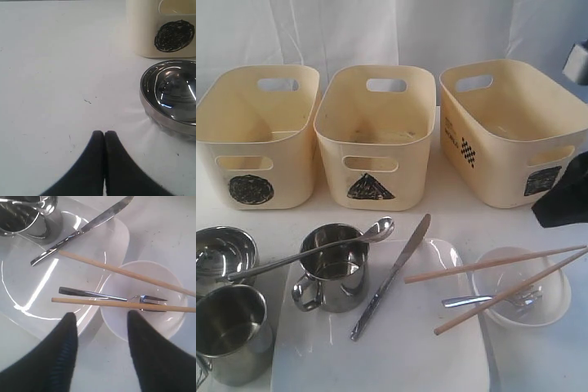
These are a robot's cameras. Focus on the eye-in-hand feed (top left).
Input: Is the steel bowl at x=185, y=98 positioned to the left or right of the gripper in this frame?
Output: right
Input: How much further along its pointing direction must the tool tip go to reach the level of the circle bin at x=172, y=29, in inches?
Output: 10.2 in
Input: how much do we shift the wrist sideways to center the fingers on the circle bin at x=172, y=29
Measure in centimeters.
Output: 11.7 cm to the right
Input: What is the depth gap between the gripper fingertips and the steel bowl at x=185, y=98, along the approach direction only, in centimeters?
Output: 14.2 cm
